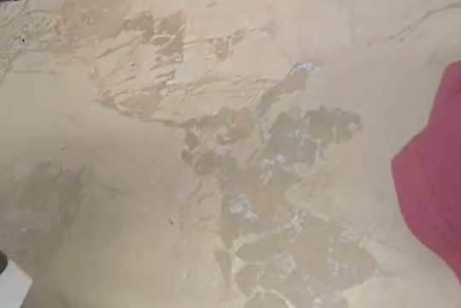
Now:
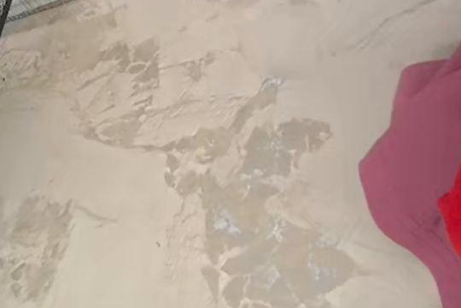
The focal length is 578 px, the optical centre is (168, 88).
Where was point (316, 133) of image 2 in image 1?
[345, 123]
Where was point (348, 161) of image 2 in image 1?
[380, 156]
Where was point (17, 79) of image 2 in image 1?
[37, 41]
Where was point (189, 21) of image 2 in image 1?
out of view
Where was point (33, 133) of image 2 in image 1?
[50, 97]
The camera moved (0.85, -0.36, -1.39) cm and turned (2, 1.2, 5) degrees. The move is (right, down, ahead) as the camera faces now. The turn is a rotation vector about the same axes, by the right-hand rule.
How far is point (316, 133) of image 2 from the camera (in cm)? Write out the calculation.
Match in image 1: (345, 123)
Lens distortion: small
Without the rotation = (345, 123) rotated by (-2, -1.2, -5) degrees = (335, 128)
Parallax in x = 335 − 316 = 19 px
Pixels from centre = 335 − 168 = 167 px
Depth = (focal length × move right − pixels from centre × move ahead) ÷ parallax = (578 × 0.85 − 167 × (-1.39)) ÷ 19 = (491.3 − (-232.13)) ÷ 19 = 723.43 ÷ 19 = 38.1 cm
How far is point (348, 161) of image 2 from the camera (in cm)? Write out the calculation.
Match in image 1: (380, 156)
Lens distortion: small, but non-square pixels can throw off triangulation
Estimated depth ≈ 35.4 cm
